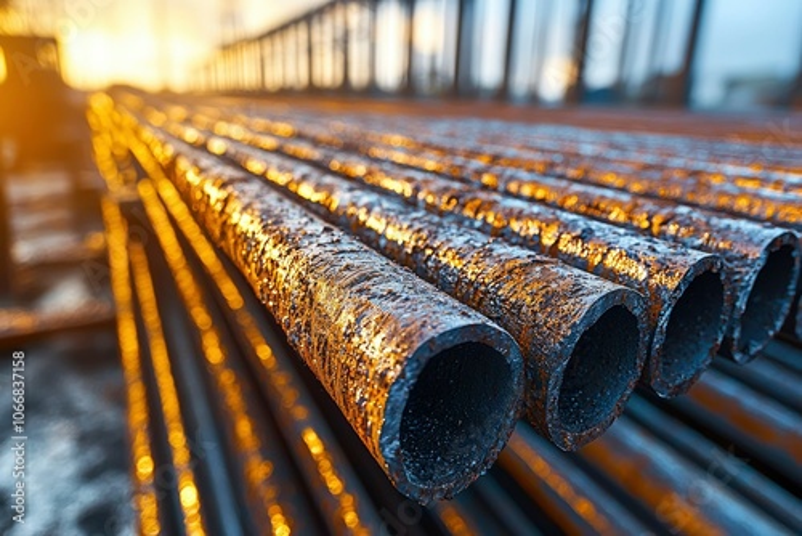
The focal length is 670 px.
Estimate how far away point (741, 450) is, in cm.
32.8
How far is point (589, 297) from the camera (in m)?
0.21
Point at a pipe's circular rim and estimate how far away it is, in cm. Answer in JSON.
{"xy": [462, 422], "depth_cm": 22.0}
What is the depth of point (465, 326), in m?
0.19
